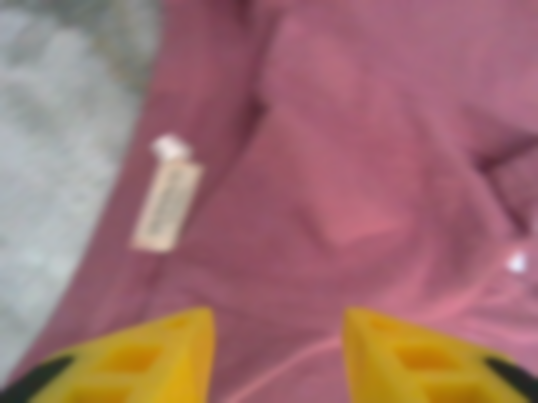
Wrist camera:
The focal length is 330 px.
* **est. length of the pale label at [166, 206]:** 4.2 centimeters
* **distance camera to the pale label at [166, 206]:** 14.4 centimeters
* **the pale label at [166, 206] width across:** 1.9 centimeters
